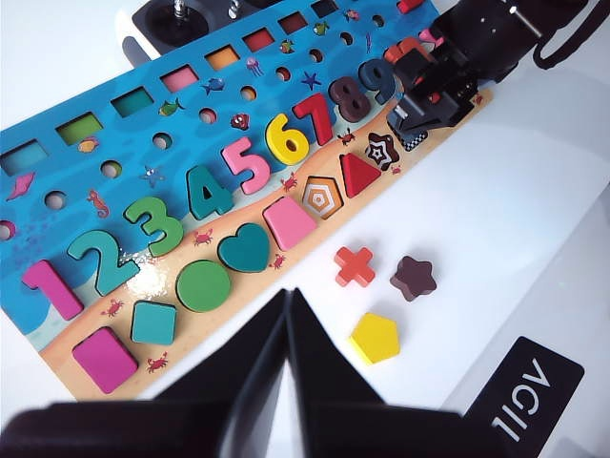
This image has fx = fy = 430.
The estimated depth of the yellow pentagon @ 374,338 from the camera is 0.30 m.
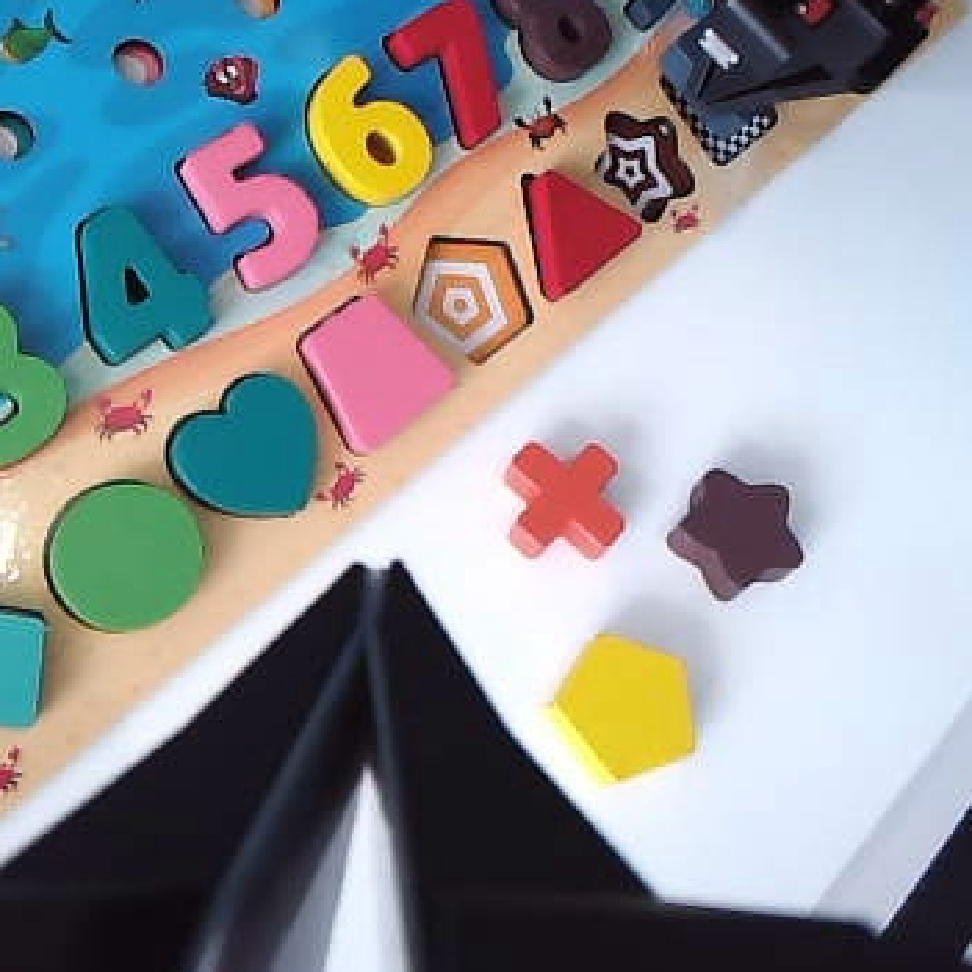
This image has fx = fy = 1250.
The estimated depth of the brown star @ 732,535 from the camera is 0.32 m.
